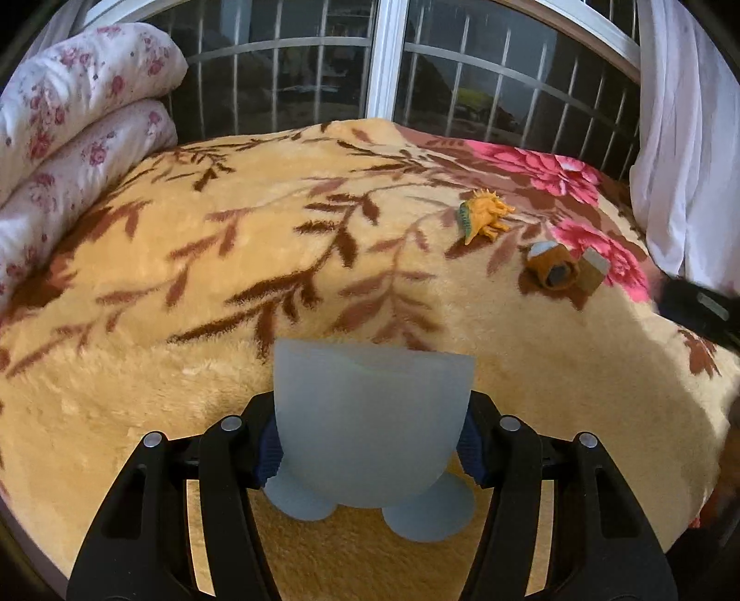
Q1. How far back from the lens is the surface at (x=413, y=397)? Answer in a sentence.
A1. The image puts the surface at (x=413, y=397) at a depth of 6.5 centimeters.

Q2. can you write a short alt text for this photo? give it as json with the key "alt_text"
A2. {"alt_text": "a gripper's view of a plush leaf-and-flower blanket with a couple of small objects on it, in front of a barred window"}

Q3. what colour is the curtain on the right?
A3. the curtain on the right is white, with a slightly lilac tint.

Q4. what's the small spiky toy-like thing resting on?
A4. the plush blanket

